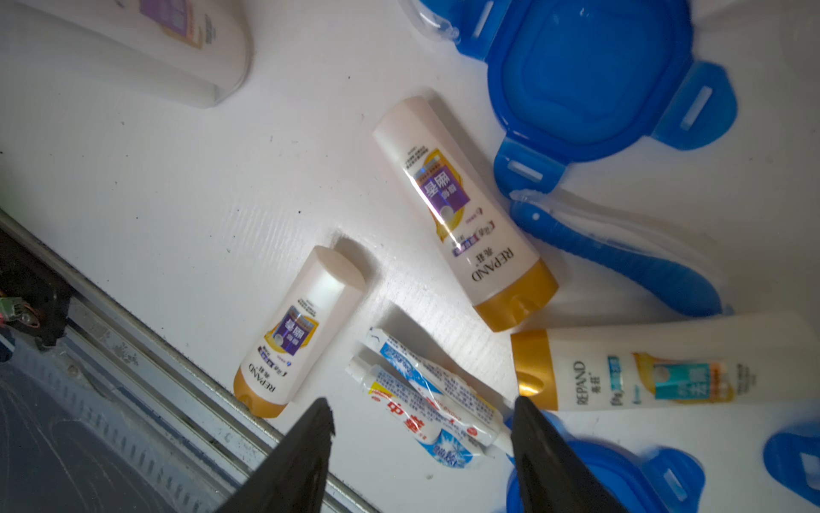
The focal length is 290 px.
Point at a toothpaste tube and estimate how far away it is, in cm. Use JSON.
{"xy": [445, 390], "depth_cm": 17.0}
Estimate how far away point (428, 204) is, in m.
0.145
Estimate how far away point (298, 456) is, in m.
0.072
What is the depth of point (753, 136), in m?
0.134
